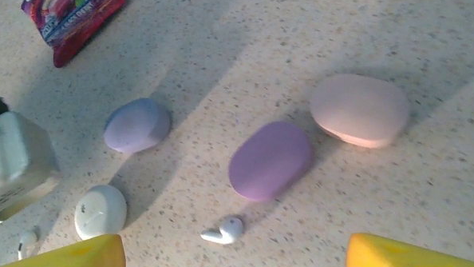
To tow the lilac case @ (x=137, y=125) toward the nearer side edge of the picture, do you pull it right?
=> no
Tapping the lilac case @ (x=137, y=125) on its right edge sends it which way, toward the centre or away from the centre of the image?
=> away from the centre
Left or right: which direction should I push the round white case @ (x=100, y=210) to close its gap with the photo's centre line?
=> right
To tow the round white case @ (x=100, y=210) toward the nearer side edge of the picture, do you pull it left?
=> yes
